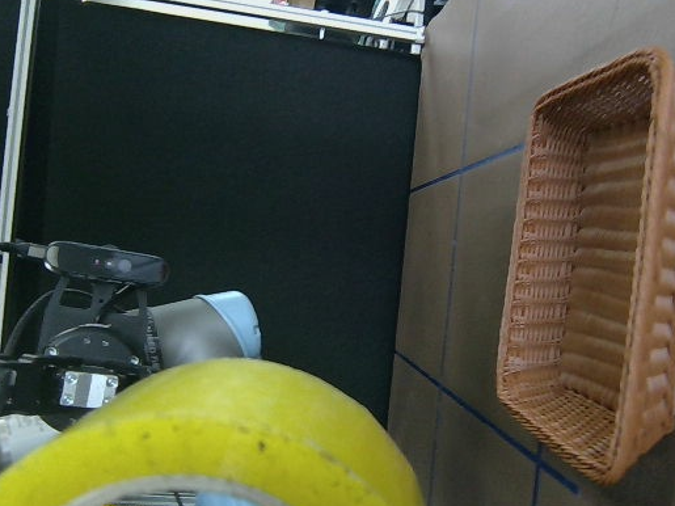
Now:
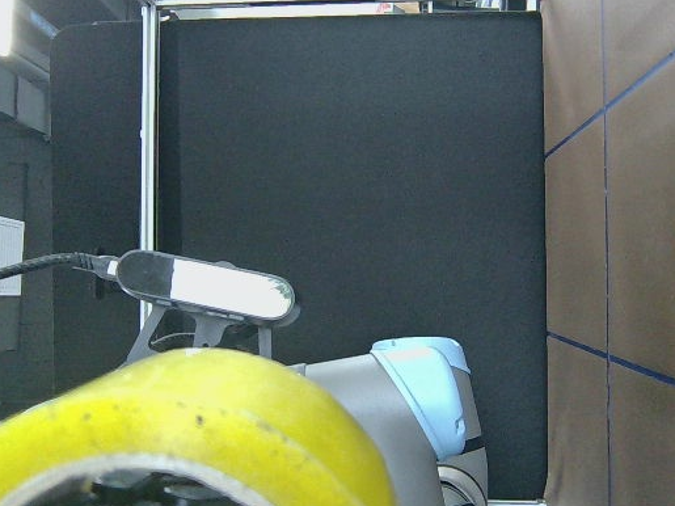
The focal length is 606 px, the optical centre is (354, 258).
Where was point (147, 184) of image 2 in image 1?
[10, 165]
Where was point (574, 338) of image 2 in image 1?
[415, 363]
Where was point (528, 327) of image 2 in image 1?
[378, 343]
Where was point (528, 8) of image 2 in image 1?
[412, 51]
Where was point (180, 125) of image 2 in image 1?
[53, 106]
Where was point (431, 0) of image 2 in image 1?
[324, 28]
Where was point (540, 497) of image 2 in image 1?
hidden
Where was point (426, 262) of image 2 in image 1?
[292, 275]
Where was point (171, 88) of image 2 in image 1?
[46, 66]
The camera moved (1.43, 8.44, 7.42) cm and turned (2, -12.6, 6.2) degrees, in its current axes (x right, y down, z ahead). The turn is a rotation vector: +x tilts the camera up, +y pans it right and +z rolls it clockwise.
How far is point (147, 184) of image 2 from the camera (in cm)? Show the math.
Match in image 1: (10, 165)
Lens distortion: small
Corrected for the turn = (10, 165) rotated by (-2, 12.6, -6.2) degrees = (164, 221)
Shift in y = 221 - 184 = 37 px
Pixels from centre = 221 - 258 = -37 px
Depth = (focal length · move down - pixels from centre · move ahead) / shift = (606 · 8.44 - (-37) · 7.42) / 37 = (5114.64 - (-274.54)) / 37 = 5389.18 / 37 = 145.7 cm
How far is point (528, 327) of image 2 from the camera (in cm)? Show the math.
Match in image 1: (378, 343)
Lens distortion: small
Corrected for the turn = (378, 343) rotated by (-2, 12.6, -6.2) degrees = (526, 358)
Shift in y = 358 - 327 = 31 px
Pixels from centre = 358 - 258 = 100 px
Depth = (focal length · move down - pixels from centre · move ahead) / shift = (606 · 8.44 - 100 · 7.42) / 31 = (5114.64 - 742) / 31 = 4372.64 / 31 = 141.1 cm
